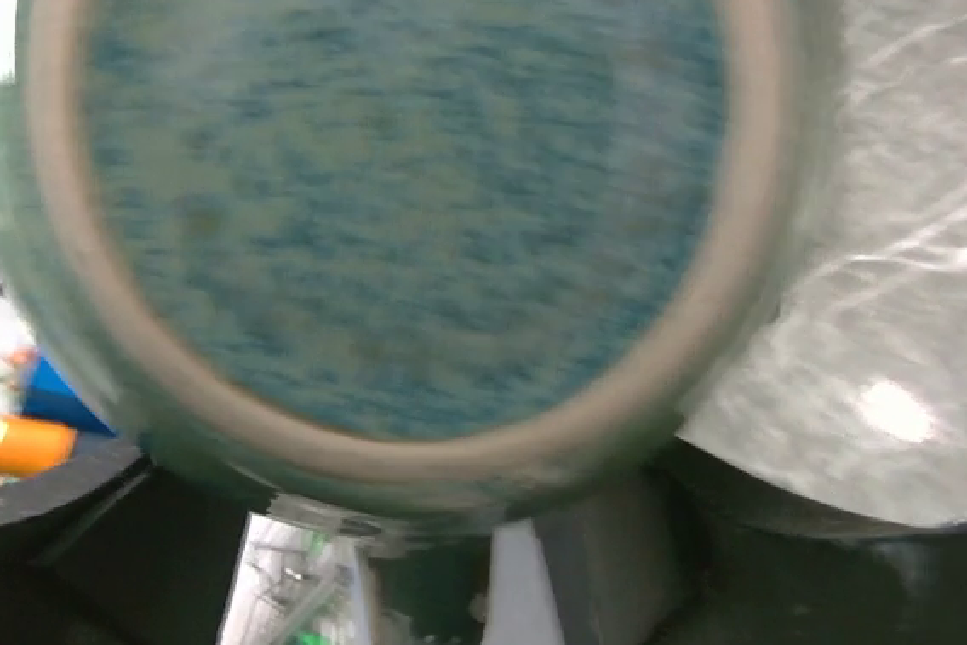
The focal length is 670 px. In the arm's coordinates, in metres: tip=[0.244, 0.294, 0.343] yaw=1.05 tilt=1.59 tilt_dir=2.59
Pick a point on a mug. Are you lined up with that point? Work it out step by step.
Mug: pixel (385, 201)
Where the gripper would land if lowered vertically: right of the image
Offset right in the image ~ 0.072 m (measured in the arm's xy plane; from this camera angle, the point appears left of the landing spot)
Offset up in the image ~ -0.039 m
Image right, in the arm's axes = (cos(yaw), sin(yaw)) = (cos(1.05), sin(1.05)) = (0.498, 0.867)
Image up, in the arm's axes = (-sin(yaw), cos(yaw)) = (-0.867, 0.498)
Move = offset right * image right + offset up * image up = 0.072 * (0.498, 0.867) + (-0.039) * (-0.867, 0.498) = (0.070, 0.043) m
Target = tip + move = (0.244, 0.294) + (0.070, 0.043) = (0.314, 0.337) m
Length of the move = sqrt(0.070**2 + 0.043**2) = 0.082 m
Lined up (within 0.02 m)? 0.082 >= 0.02, so no
